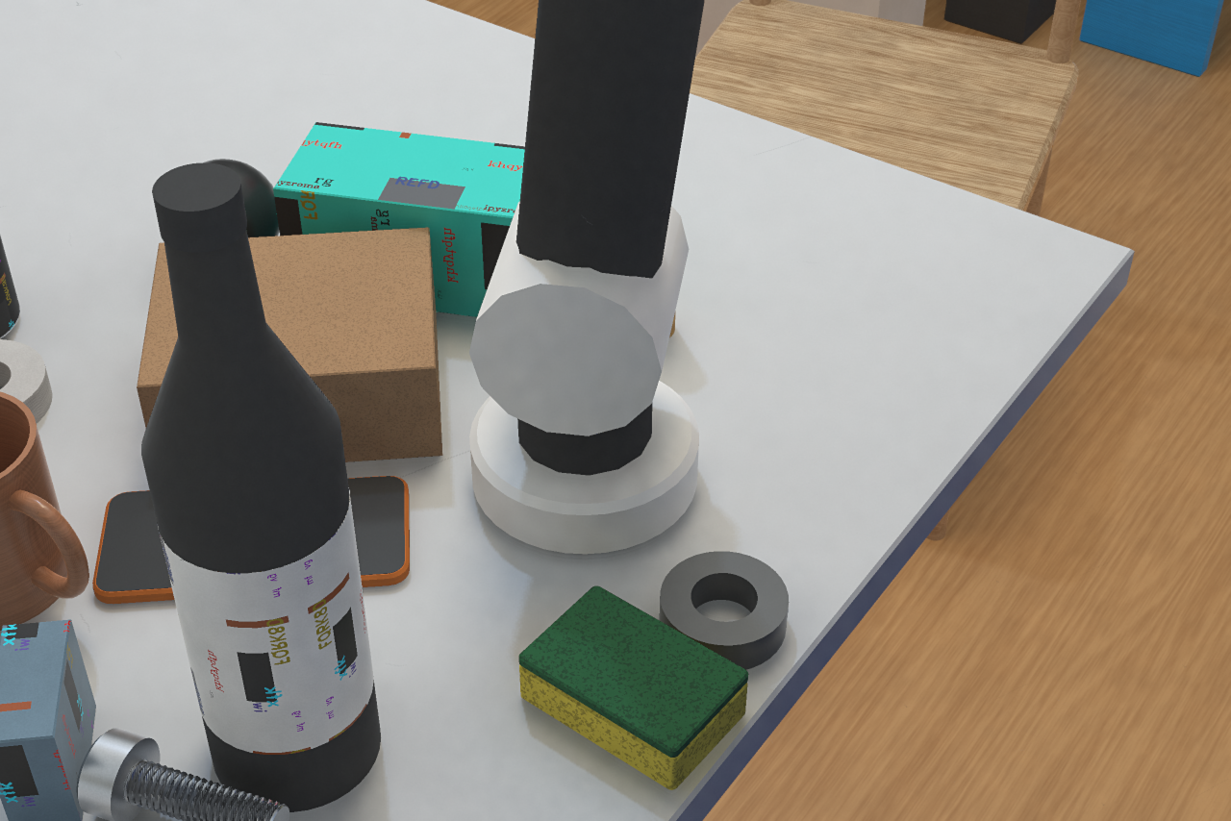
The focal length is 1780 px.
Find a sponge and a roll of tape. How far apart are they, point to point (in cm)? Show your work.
Sponge: pixel (634, 685), depth ~ 79.4 cm
Roll of tape: pixel (733, 585), depth ~ 86.6 cm
Difference in the image plane ~ 6.2 cm
Depth difference = 86.6 - 79.4 = 7.2 cm
Distance = sqrt(difference in the image plane**2 + depth difference**2) = sqrt(6.2**2 + 7.2**2) = 9.5 cm
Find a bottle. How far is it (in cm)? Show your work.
Pixel: (256, 519)
Opposite edges: (152, 500), (347, 473)
Apparent size = sqrt((347 - 152)**2 + (500 - 473)**2) = 197 px
Physical size ~ 7.4 cm
Distance = focal length * physical size / apparent size = 1780 * 7.4 / 197 = 66.9 cm
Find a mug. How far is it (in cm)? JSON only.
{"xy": [30, 524], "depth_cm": 83.6}
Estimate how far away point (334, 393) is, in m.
0.917
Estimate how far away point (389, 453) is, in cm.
94.7
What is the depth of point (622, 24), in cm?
72.4
